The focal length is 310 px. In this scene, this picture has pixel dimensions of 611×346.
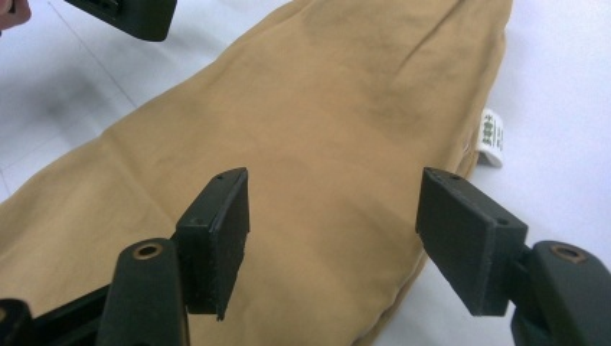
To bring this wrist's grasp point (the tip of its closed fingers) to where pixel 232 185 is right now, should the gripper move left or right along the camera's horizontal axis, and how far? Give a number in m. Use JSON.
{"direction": "left", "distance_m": 0.029}

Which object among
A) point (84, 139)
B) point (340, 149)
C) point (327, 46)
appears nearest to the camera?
point (340, 149)

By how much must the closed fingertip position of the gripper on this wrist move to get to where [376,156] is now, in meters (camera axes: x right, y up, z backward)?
(0.024, 0.014, -0.032)

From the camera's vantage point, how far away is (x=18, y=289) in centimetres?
14.0

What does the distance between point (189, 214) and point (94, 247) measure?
115 millimetres

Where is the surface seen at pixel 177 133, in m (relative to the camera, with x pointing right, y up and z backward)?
(-0.071, 0.022, -0.176)

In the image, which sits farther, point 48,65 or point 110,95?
point 48,65

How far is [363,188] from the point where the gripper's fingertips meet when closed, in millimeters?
32

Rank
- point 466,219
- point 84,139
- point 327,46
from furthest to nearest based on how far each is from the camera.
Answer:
point 84,139 → point 327,46 → point 466,219

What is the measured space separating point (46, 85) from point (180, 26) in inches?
4.55

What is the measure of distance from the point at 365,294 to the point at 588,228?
98mm

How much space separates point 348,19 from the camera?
0.176 metres

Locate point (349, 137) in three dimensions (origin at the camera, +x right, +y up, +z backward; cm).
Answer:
(2.2, 1.7, -15.2)

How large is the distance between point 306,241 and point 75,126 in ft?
0.629

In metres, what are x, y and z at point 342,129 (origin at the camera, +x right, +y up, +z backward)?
(0.018, 0.022, -0.155)

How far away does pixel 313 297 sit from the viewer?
0.400 ft

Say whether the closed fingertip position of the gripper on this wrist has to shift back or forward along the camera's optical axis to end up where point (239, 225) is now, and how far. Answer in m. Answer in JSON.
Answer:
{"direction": "back", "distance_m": 0.027}

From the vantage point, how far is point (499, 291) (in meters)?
0.068

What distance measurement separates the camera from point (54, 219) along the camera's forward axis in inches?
6.46

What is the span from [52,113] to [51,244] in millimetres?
123

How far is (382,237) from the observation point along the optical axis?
128 millimetres

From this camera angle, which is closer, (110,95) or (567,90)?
(567,90)

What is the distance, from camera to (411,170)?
0.452 ft

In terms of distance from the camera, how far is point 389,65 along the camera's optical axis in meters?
0.155

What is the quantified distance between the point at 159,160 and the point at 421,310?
0.147 meters

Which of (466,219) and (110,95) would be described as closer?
(466,219)

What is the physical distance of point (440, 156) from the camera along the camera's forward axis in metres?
0.137
